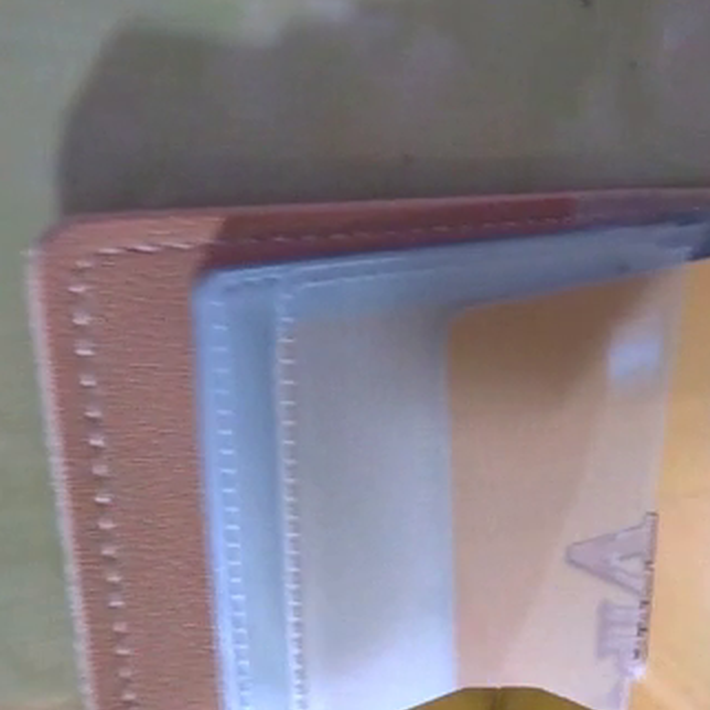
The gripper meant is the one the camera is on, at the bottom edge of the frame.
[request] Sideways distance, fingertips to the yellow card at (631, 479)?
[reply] right by 1.9 cm
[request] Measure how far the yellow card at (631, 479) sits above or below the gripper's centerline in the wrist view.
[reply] up by 0.4 cm
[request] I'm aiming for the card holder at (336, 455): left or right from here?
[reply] left
